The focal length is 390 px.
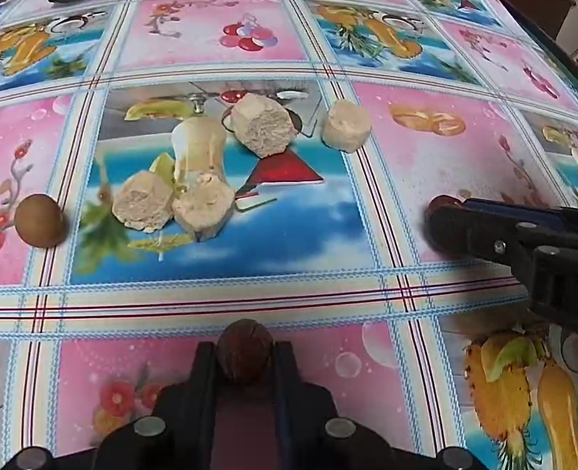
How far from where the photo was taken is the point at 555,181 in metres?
0.21

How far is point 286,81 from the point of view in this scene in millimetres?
219

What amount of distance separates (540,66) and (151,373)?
0.46 metres

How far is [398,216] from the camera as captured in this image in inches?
6.81

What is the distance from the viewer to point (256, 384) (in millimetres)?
122

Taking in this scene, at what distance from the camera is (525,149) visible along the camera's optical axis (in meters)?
0.23

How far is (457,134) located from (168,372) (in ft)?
0.68

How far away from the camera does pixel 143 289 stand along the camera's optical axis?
0.444 feet

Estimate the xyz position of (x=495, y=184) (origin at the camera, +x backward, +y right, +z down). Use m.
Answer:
(-0.198, 0.120, -0.030)

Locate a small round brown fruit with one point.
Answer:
[244, 369]

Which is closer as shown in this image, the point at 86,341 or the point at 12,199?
the point at 86,341

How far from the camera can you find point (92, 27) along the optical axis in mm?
248

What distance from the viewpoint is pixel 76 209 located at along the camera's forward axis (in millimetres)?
151

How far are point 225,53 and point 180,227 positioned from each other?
142 mm

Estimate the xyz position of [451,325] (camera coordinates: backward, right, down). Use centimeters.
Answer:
(-14.5, 6.7, 3.6)

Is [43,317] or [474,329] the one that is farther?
[474,329]

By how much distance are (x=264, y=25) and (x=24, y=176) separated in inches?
7.96

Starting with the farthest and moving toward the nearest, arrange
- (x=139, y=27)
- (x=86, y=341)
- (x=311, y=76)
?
(x=139, y=27), (x=311, y=76), (x=86, y=341)
